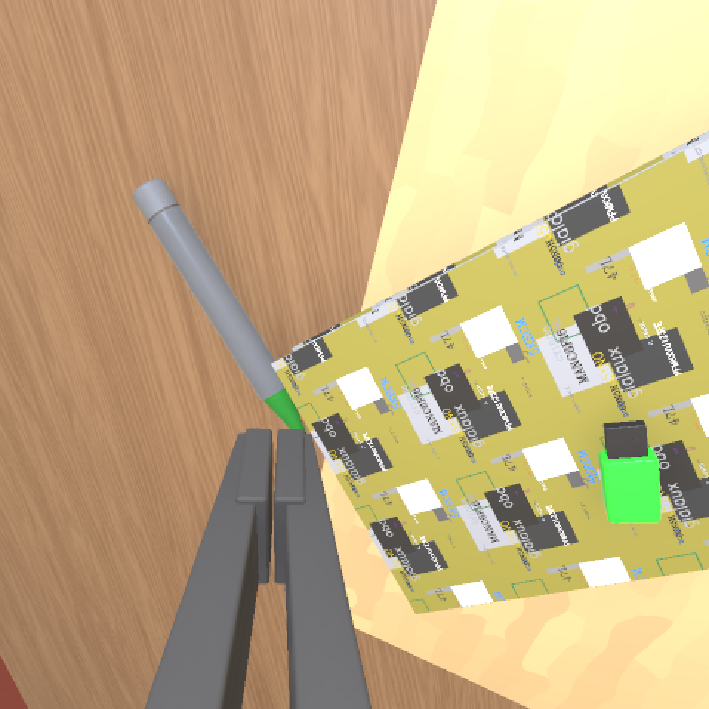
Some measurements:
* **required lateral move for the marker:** left
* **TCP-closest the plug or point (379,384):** point (379,384)
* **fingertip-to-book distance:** 11.2 cm
